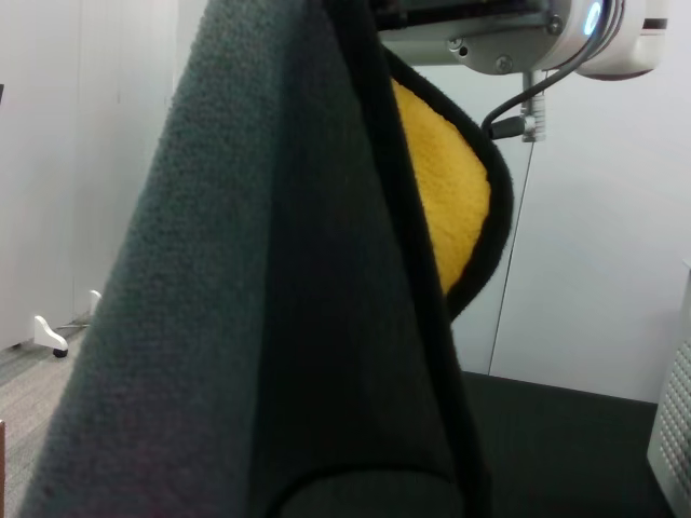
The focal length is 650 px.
Can you tell how far point [579, 500] is from the camera? approx. 21.0 inches
Estimate the distance from the camera to point [43, 256]. approx. 89.5 inches
Estimate how far from the lens point [605, 334] is. approx. 29.0 inches
What's the camera's distance to point [34, 155]? approx. 84.0 inches
Give me the depth of point [516, 427]. approx. 25.1 inches
what depth is point [567, 212] at approx. 28.1 inches
Camera distance of point [59, 132]? approx. 88.4 inches
